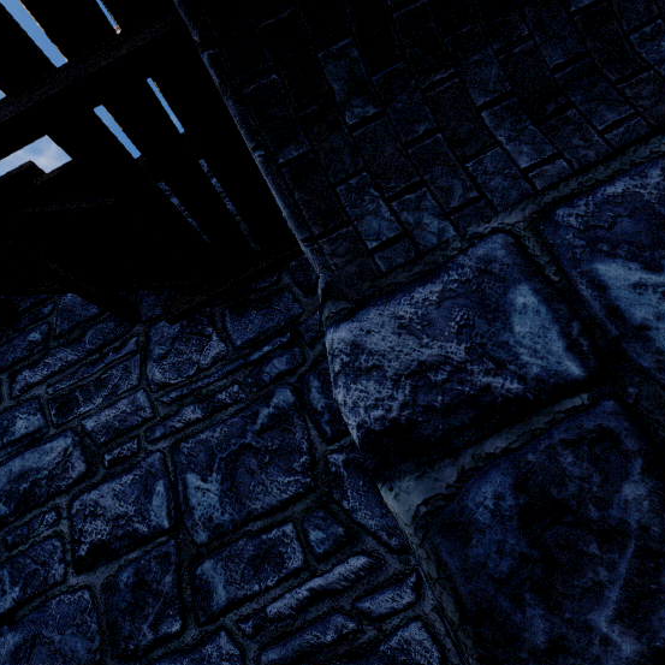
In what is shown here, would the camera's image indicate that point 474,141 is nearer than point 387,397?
No

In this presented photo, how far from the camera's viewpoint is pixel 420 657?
2.41 metres

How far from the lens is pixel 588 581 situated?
1.09 meters

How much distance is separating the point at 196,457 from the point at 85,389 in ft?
4.35

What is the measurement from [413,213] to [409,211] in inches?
0.7

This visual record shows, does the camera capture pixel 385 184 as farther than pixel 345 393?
Yes

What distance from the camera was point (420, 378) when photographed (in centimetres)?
135

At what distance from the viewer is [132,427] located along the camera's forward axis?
128 inches

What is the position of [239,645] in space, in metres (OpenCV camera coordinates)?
(-0.61, 2.05, 2.59)

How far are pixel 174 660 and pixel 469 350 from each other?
2.91 meters

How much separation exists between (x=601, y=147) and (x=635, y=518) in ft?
4.32

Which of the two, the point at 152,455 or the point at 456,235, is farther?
the point at 152,455

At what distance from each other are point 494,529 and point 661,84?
1810 millimetres

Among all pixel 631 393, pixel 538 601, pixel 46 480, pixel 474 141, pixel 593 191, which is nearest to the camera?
pixel 538 601

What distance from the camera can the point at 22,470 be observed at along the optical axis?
3285 mm

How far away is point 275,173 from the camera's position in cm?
158

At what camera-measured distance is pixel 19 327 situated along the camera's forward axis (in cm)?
384

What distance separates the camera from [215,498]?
9.60ft

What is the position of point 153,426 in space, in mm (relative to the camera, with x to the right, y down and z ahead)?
(-1514, 786, 3211)

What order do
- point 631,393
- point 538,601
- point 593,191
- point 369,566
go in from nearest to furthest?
point 538,601 → point 631,393 → point 593,191 → point 369,566

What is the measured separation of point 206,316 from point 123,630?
2384mm

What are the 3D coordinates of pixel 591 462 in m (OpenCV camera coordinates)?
(0.76, 0.38, 1.18)

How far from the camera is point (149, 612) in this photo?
108 inches
